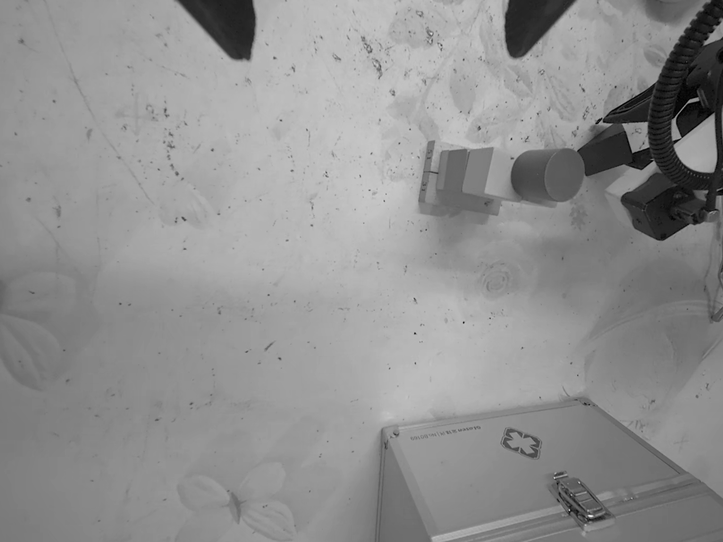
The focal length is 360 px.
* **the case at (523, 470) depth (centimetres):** 31
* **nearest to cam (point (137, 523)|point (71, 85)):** point (71, 85)
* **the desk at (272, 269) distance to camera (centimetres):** 30
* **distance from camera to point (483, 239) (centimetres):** 33
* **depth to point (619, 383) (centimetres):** 42
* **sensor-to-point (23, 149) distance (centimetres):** 24
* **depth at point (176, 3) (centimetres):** 24
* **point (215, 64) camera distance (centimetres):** 25
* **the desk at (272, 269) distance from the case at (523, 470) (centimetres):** 27
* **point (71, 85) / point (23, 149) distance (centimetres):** 5
